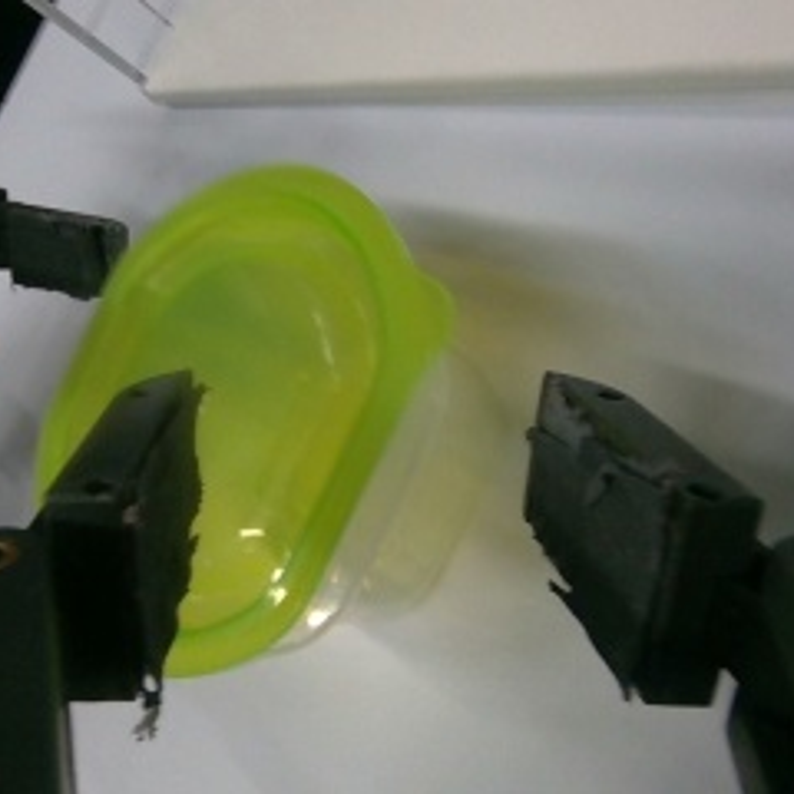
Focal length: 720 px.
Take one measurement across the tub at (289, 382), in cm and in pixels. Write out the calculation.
Real size ≈ 10.7 cm
Opposite edges: (131, 248), (397, 602)
Size in the image = √((397 - 131)² + (602 - 248)²) = 443 px
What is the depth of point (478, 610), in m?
0.156
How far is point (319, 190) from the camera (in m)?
0.139
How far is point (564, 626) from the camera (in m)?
0.143
